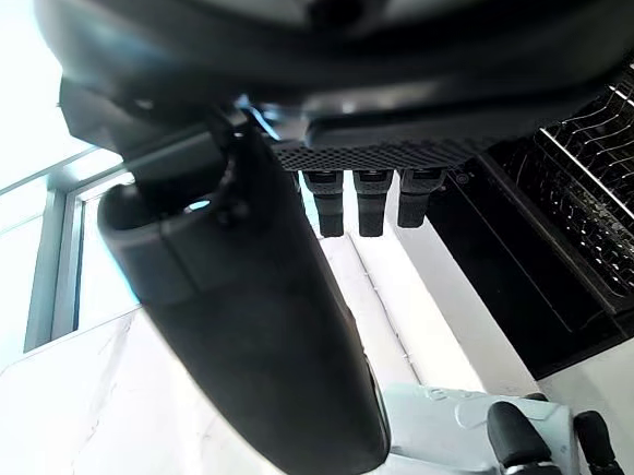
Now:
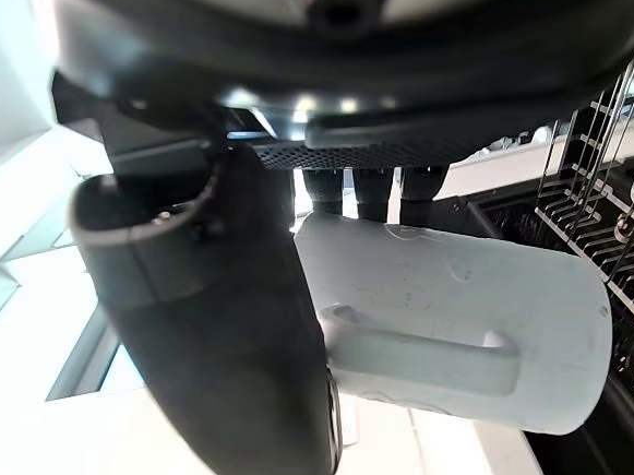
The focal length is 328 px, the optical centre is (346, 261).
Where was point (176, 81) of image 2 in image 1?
on the gripper
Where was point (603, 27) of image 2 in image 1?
on the gripper
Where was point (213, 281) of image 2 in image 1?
on the gripper
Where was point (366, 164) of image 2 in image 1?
on the gripper
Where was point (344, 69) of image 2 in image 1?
on the gripper
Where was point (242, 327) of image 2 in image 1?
on the gripper
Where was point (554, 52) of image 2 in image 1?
on the gripper
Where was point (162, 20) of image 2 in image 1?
on the gripper
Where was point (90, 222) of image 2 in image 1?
on the gripper
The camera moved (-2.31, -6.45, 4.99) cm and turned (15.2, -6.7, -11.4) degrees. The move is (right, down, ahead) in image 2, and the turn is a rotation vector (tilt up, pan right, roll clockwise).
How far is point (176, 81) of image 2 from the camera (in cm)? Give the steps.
Same point in image 1: it moves with the camera, so can't triangulate
Estimated depth ≈ 4.4 cm
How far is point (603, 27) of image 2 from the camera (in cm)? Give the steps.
Same point in image 1: it moves with the camera, so can't triangulate
Estimated depth ≈ 4.2 cm
